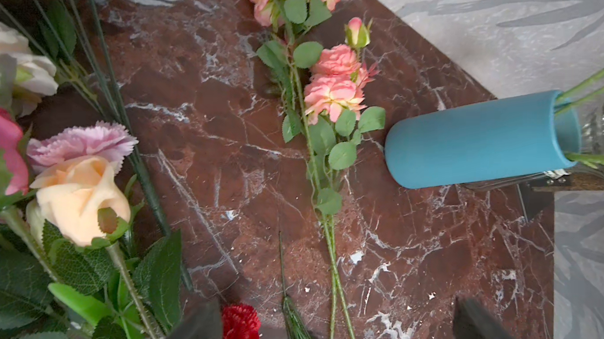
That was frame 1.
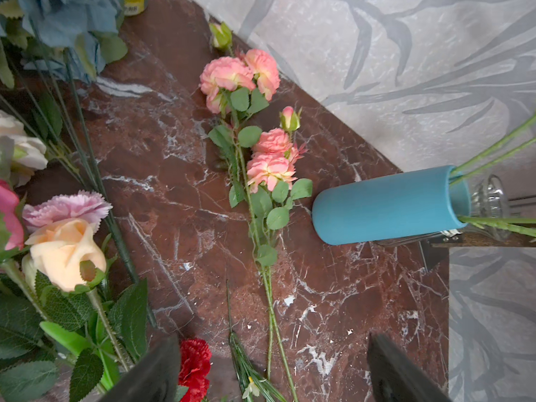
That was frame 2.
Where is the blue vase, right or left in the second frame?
right
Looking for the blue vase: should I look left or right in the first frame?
right
